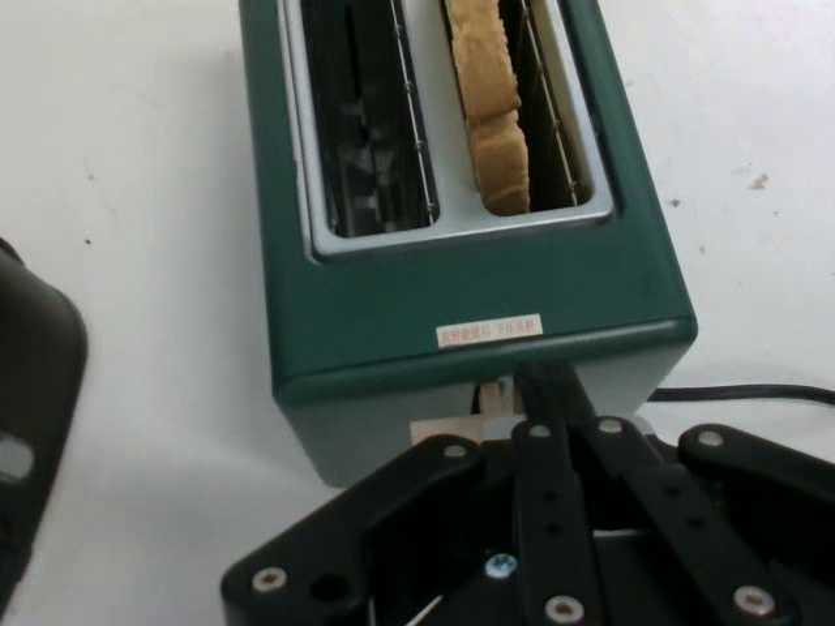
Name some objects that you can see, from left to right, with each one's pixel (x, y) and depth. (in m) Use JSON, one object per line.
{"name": "black plastic object", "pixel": [42, 334], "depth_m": 0.346}
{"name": "green toaster", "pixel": [394, 298], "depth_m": 0.226}
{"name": "bread slice", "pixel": [487, 80], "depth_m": 0.214}
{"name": "black plastic object", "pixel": [579, 517], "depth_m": 0.114}
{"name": "black plastic object", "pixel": [752, 390], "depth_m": 0.371}

